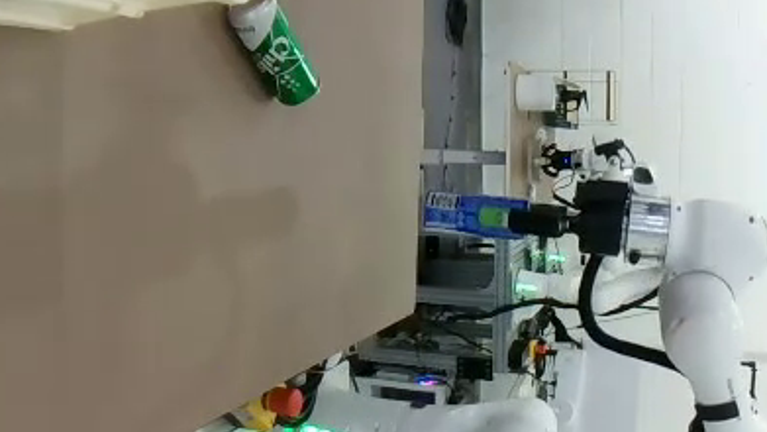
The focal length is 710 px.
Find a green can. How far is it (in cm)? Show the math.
Location: (273, 50)
Opposite edges: (252, 62), (296, 40)
Span in the image = √((296 - 252)² + (62 - 40)²) = 49 px
Real span ≈ 5.0 cm
Depth = focal length · real span / span in the image = 710 · 5.0 / 49 = 72.4 cm
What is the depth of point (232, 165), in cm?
69.1
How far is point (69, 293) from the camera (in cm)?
49.6
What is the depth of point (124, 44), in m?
0.52
